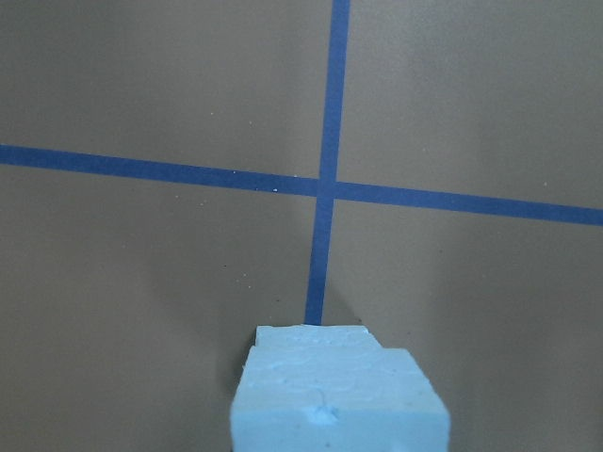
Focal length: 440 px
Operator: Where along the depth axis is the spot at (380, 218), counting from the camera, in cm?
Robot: 25.2cm
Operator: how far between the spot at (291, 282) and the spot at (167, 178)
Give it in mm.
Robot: 90mm
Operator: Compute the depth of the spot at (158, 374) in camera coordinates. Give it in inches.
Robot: 9.5in
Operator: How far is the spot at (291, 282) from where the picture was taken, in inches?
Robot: 9.8in
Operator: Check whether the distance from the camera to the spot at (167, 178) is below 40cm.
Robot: Yes
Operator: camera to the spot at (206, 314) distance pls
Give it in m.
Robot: 0.244m
